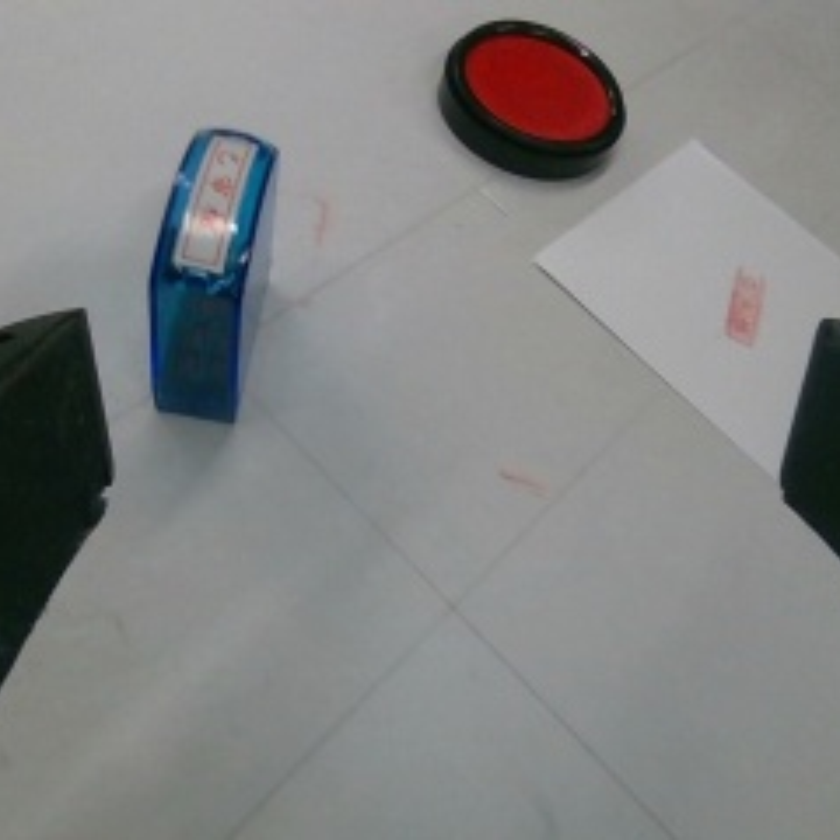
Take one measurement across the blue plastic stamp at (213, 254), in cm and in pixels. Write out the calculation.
Physical size ≈ 6.7 cm
Edge pixels: (182, 410), (237, 136)
Apparent size = √((237 − 182)² + (410 − 136)²) = 279 px
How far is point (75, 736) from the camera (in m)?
0.15
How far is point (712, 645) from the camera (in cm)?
19.8
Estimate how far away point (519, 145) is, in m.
0.26
